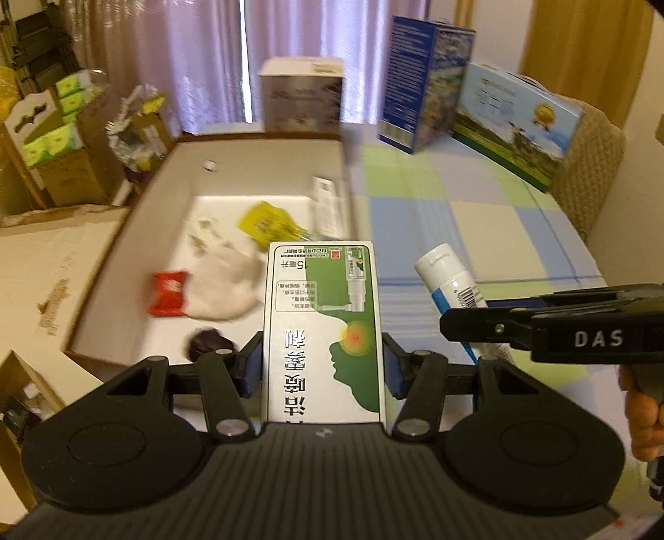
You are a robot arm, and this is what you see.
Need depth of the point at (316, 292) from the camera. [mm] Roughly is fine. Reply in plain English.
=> Estimated at 142 mm.
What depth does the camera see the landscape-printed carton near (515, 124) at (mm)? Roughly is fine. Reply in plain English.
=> I'd say 515 mm.
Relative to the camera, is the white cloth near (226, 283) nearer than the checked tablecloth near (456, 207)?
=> yes
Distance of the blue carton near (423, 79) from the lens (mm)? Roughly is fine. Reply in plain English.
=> Around 465 mm.
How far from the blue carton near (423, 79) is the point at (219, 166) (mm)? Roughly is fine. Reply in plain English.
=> roughly 385 mm
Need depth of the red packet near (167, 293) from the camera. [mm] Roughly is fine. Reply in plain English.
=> I'd say 333 mm.
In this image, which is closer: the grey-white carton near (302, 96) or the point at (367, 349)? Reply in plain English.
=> The point at (367, 349) is in front.
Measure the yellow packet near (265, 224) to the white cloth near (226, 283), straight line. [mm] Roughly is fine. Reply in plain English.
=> It's about 105 mm.
